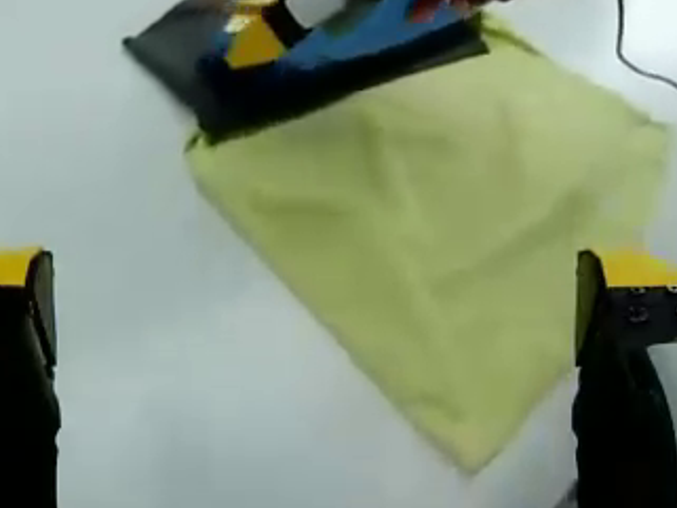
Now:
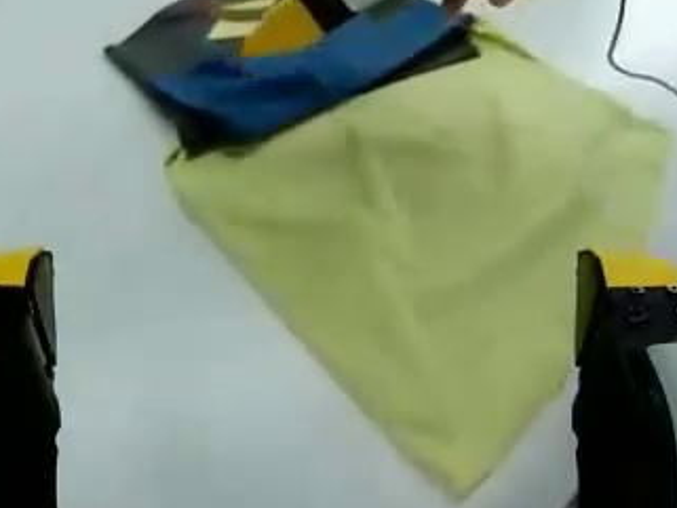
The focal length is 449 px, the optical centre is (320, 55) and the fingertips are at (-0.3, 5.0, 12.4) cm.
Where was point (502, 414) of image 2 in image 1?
[509, 395]
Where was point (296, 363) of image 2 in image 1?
[312, 344]
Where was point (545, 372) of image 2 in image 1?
[548, 361]
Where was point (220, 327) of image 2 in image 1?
[238, 311]
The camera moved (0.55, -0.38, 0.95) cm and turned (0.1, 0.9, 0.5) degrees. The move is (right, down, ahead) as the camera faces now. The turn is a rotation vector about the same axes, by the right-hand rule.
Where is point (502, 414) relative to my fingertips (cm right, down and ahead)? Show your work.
In image 1: (509, 395)
Lens distortion: too large to triangulate
Estimated depth ≈ 13.6 cm
Right of the camera ≈ 7.9 cm
Down from the camera ≈ 15.7 cm
From the fingertips = (right, down, depth) - fingertips = (7.9, 15.7, 13.6) - (-0.3, 5.0, 12.4) = (8.2, 10.7, 1.2) cm
If I closed now, would that point be between the fingertips? no
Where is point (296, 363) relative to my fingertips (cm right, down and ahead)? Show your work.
In image 1: (312, 344)
Lens distortion: too large to triangulate
Estimated depth ≈ 16.0 cm
Right of the camera ≈ -1.0 cm
Down from the camera ≈ 13.3 cm
From the fingertips = (right, down, depth) - fingertips = (-1.0, 13.3, 16.0) - (-0.3, 5.0, 12.4) = (-0.7, 8.3, 3.6) cm
If I closed now, would that point be between the fingertips? no
